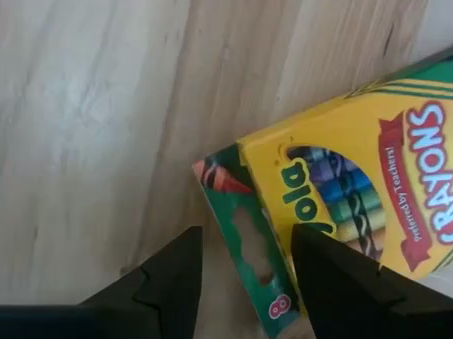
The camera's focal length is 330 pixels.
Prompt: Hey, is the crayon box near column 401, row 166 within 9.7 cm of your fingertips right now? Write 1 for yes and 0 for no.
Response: 1

